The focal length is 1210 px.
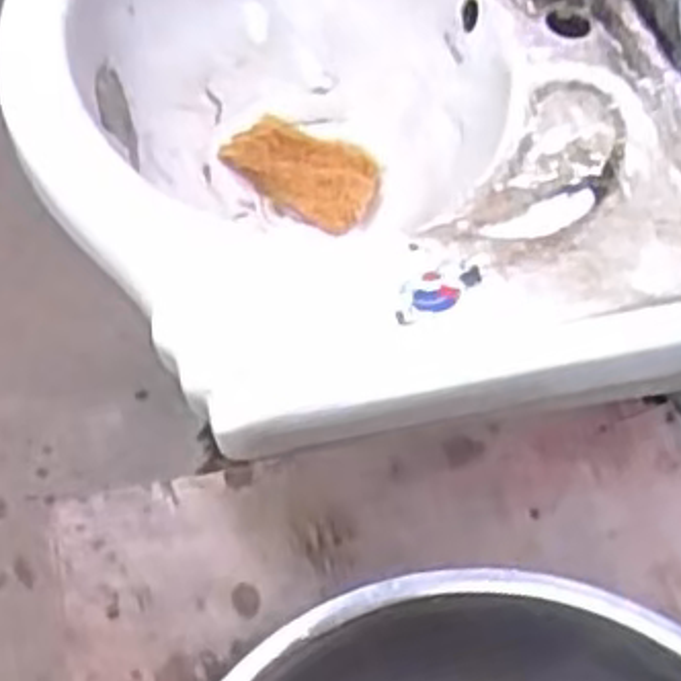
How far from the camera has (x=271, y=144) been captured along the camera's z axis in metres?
0.878

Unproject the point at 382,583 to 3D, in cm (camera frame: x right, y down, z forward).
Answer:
(2.3, 13.4, 68.1)

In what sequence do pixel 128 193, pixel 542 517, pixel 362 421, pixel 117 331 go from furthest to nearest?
pixel 117 331 > pixel 542 517 > pixel 128 193 > pixel 362 421

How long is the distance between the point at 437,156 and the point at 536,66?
0.436 ft

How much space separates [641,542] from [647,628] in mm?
152

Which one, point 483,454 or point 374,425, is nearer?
point 374,425

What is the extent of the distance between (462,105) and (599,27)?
0.366 ft

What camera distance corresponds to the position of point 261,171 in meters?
0.875

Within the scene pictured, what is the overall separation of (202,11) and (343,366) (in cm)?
43.5

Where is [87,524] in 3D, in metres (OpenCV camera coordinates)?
(-0.171, 0.123, 0.825)

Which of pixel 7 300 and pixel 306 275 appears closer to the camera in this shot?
pixel 306 275

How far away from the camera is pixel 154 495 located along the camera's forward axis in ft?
2.772

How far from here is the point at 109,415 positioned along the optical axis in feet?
5.026

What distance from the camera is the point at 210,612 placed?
81.1 cm

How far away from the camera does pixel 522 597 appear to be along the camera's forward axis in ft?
2.237

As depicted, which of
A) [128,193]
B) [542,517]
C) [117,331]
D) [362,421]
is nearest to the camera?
[362,421]

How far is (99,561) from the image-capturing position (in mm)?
816

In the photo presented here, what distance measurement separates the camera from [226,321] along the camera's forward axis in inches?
25.39

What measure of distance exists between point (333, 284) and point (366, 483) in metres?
0.238

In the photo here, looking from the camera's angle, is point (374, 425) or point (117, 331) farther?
point (117, 331)

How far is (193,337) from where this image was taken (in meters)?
0.637

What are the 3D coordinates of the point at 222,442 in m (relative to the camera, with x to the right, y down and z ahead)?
(-0.059, 0.051, 0.611)

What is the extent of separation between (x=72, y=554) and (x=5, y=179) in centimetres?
109.2
